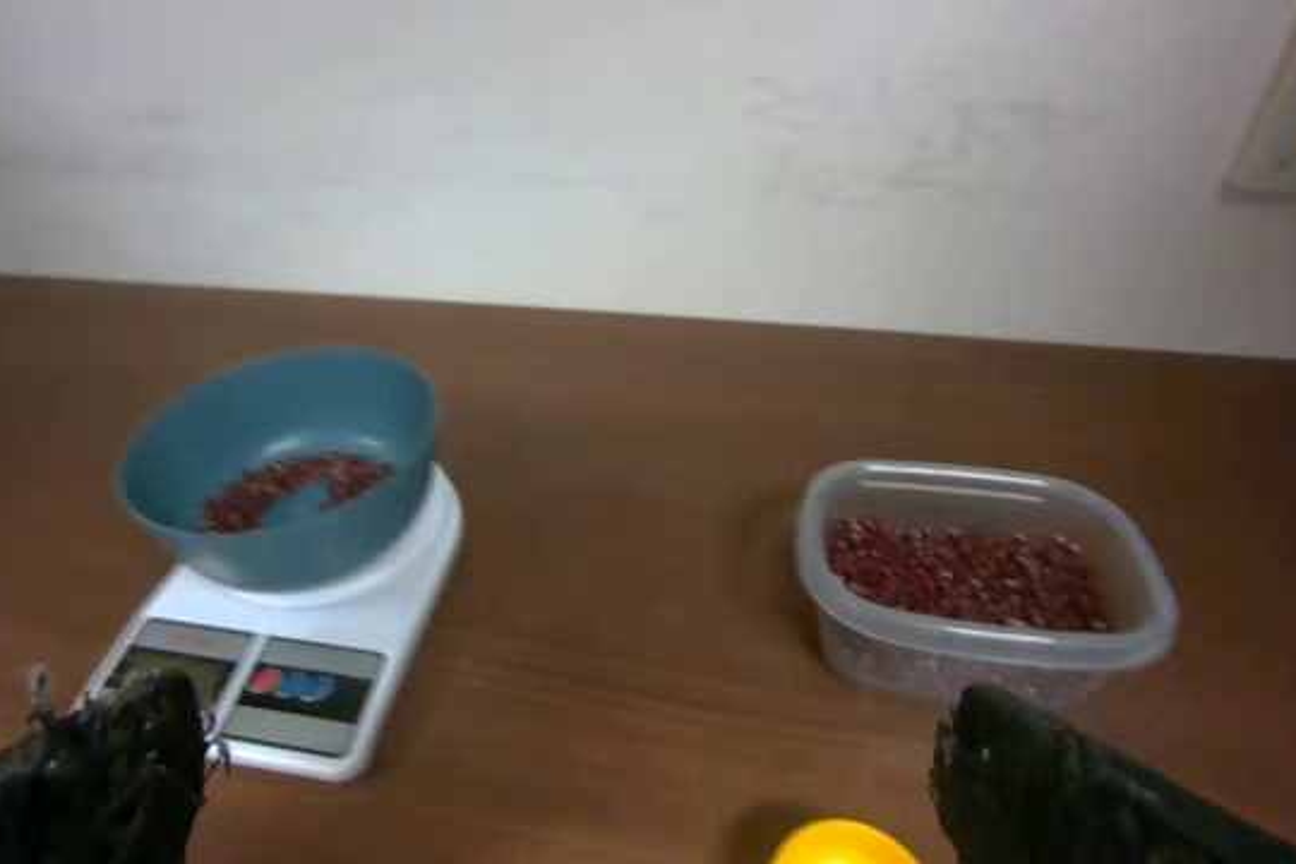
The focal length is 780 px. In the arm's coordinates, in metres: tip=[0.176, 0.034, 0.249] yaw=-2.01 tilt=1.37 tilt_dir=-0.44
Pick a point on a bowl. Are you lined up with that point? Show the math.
Bowl: pixel (318, 399)
Spot straight below the gripper: below the image
Gap right in the image ≈ -0.174 m
Gap up in the image ≈ 0.355 m
Image right, in the arm's axes = (cos(yaw), sin(yaw)) = (cos(-2.01), sin(-2.01)) = (-0.425, -0.905)
Image up, in the arm's axes = (-sin(yaw), cos(yaw)) = (0.905, -0.425)
Move = gap right × image right + gap up × image up = -0.174 × (-0.425, -0.905) + 0.355 × (0.905, -0.425) = (0.395, 0.007) m
Target = tip + move = (0.176, 0.034) + (0.395, 0.007) = (0.571, 0.041) m
Distance to move = √(0.395² + 0.007²) = 0.395 m
Lined up (within 0.02 m)? 0.395 ≥ 0.02, so no
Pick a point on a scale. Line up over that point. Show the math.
Scale: pixel (291, 658)
Spot straight below the gripper: below the image
Gap right in the image ≈ -0.158 m
Gap up in the image ≈ 0.197 m
Image right, in the arm's axes = (cos(yaw), sin(yaw)) = (cos(-2.01), sin(-2.01)) = (-0.425, -0.905)
Image up, in the arm's axes = (-sin(yaw), cos(yaw)) = (0.905, -0.425)
Move = gap right × image right + gap up × image up = -0.158 × (-0.425, -0.905) + 0.197 × (0.905, -0.425) = (0.245, 0.059) m
Target = tip + move = (0.176, 0.034) + (0.245, 0.059) = (0.421, 0.093) m
Distance to move = √(0.245² + 0.059²) = 0.252 m
Lined up before moving (within 0.02 m)? 0.252 ≥ 0.02, so no
